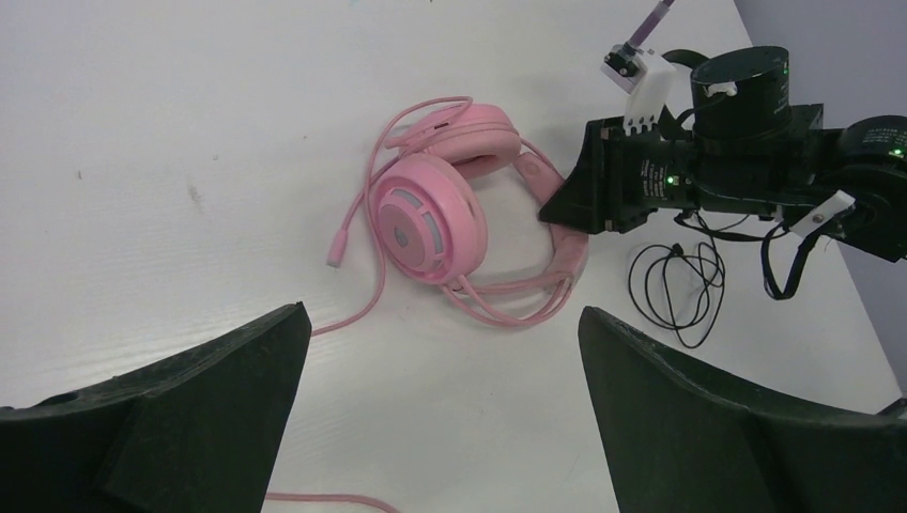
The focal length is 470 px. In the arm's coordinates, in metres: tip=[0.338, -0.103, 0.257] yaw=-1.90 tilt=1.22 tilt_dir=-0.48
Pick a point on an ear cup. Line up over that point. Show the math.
Ear cup: pixel (426, 208)
Going straight down, the gripper lands at: (335, 367)
Gap right in the picture ≈ 0.042 m
Gap up in the picture ≈ 0.106 m
Picture right, in the arm's axes = (cos(yaw), sin(yaw)) = (cos(-1.90), sin(-1.90)) = (-0.323, -0.946)
Picture up, in the arm's axes = (-sin(yaw), cos(yaw)) = (0.946, -0.323)
Move = gap right × picture right + gap up × picture up = 0.042 × (-0.323, -0.946) + 0.106 × (0.946, -0.323) = (0.087, -0.074) m
Target = tip + move = (0.338, -0.103) + (0.087, -0.074) = (0.425, -0.177) m
Distance to move = √(0.087² + (-0.074)²) = 0.114 m
Lined up already (within 0.02 m)? 0.114 ≥ 0.02, so no
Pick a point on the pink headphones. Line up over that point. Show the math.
Pink headphones: pixel (464, 141)
Going straight down, the gripper lands at: (335, 367)
Gap right in the picture ≈ 0.071 m
Gap up in the picture ≈ 0.169 m
Picture right, in the arm's axes = (cos(yaw), sin(yaw)) = (cos(-1.90), sin(-1.90)) = (-0.323, -0.946)
Picture up, in the arm's axes = (-sin(yaw), cos(yaw)) = (0.946, -0.323)
Move = gap right × picture right + gap up × picture up = 0.071 × (-0.323, -0.946) + 0.169 × (0.946, -0.323) = (0.137, -0.122) m
Target = tip + move = (0.338, -0.103) + (0.137, -0.122) = (0.475, -0.225) m
Distance to move = √(0.137² + (-0.122)²) = 0.183 m
Lined up already (within 0.02 m)? 0.183 ≥ 0.02, so no
